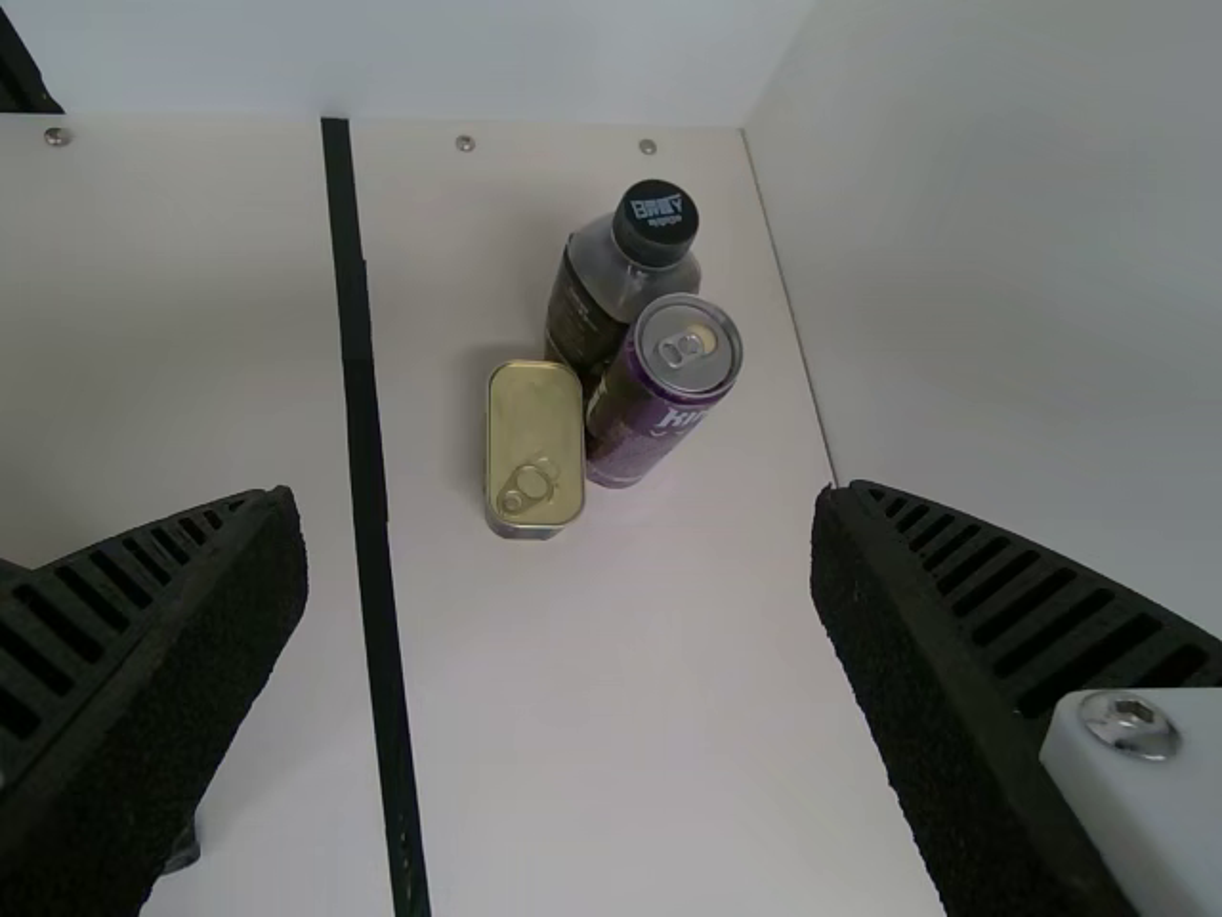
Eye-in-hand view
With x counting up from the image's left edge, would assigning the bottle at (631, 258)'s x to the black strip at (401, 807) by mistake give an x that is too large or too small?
too large
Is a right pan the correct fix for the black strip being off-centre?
no
